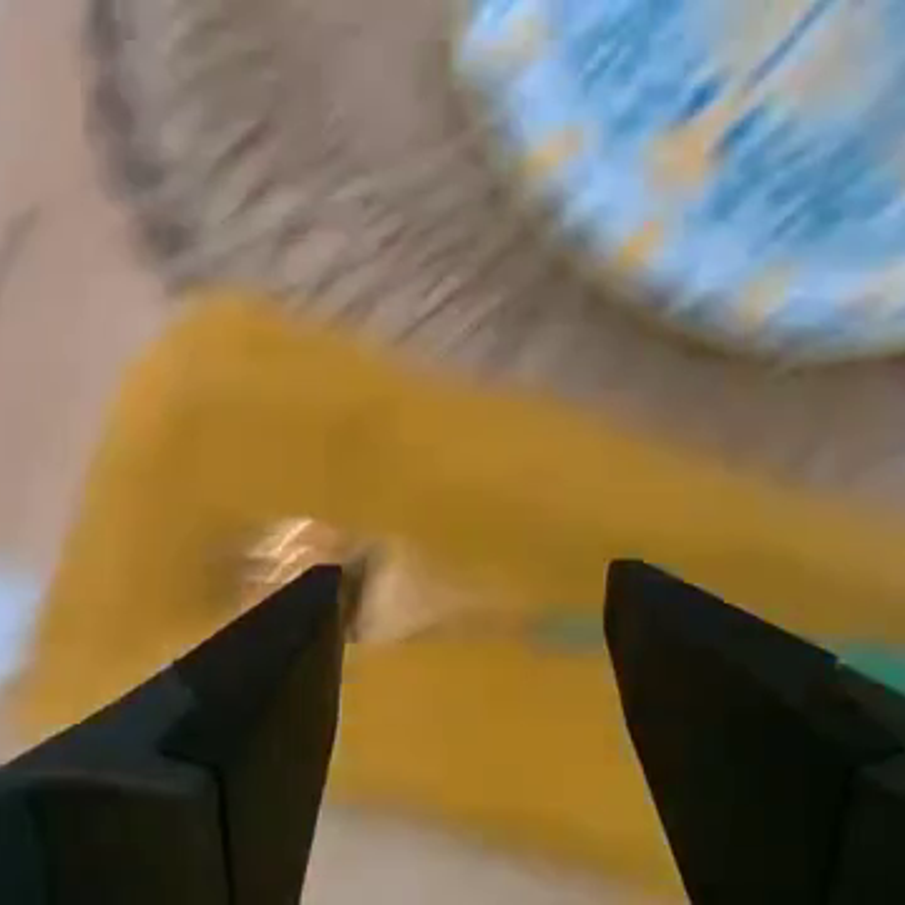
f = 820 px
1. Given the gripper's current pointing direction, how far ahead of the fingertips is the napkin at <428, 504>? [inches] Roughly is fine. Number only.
4
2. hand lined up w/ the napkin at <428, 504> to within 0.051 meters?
Yes.
